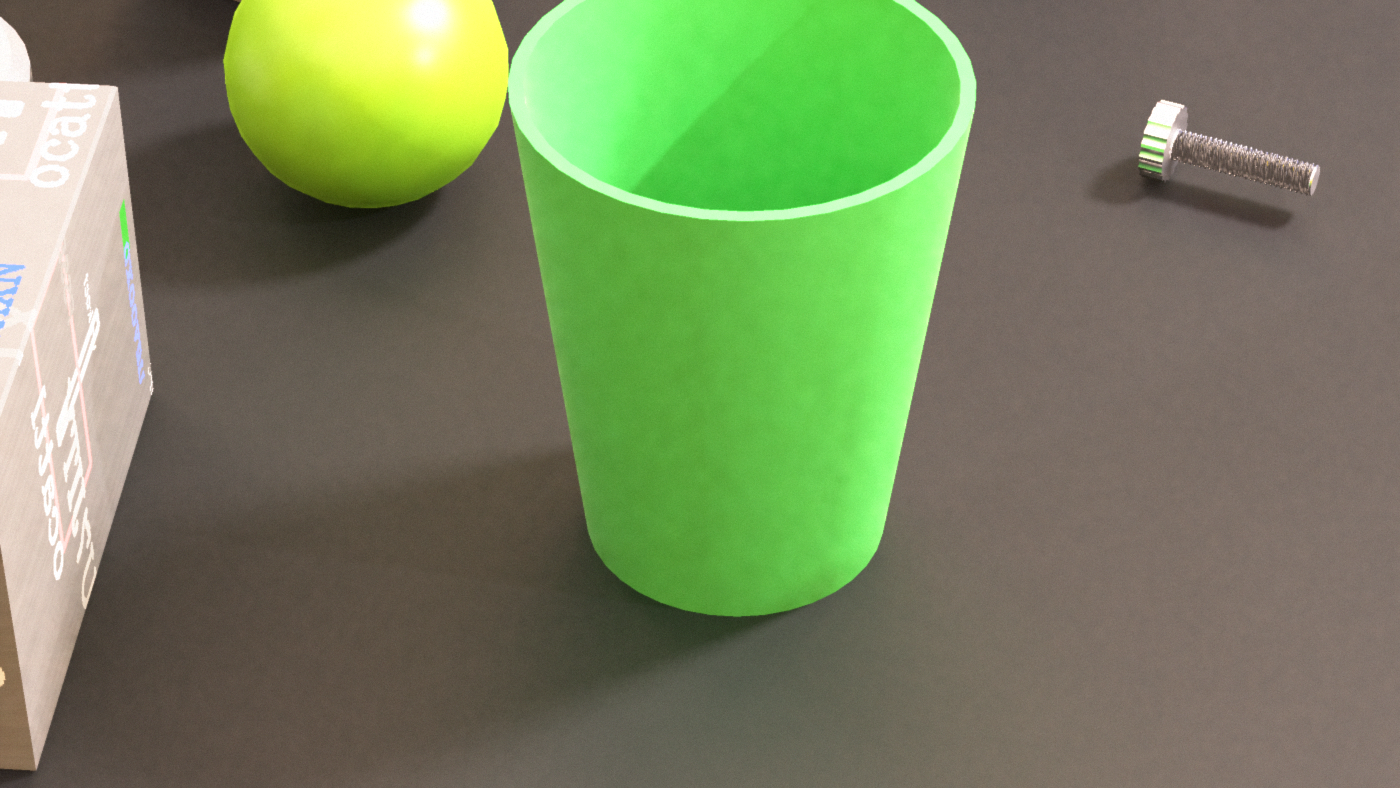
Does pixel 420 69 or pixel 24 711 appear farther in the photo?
pixel 420 69

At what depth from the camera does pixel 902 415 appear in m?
0.732

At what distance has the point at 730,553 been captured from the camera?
2.394ft

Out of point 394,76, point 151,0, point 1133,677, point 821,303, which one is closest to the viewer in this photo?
point 821,303

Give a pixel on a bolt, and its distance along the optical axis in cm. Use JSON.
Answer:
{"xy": [1214, 154], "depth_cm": 85.5}

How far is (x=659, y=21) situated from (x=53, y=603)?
171mm

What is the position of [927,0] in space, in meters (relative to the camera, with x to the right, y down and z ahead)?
(0.059, -0.103, 0.928)

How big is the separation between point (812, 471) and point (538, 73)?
0.097 meters

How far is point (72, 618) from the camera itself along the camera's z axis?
732 millimetres

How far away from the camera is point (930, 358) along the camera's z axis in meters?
0.811

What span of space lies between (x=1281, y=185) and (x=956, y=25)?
0.109 meters

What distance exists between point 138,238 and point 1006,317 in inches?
8.14

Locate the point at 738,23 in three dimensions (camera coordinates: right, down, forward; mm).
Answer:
(8, -77, 738)

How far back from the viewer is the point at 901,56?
2.375 feet

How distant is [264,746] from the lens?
0.713 m

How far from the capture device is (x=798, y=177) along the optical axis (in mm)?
754

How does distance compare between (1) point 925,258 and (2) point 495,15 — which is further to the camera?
(2) point 495,15

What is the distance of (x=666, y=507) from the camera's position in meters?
0.724
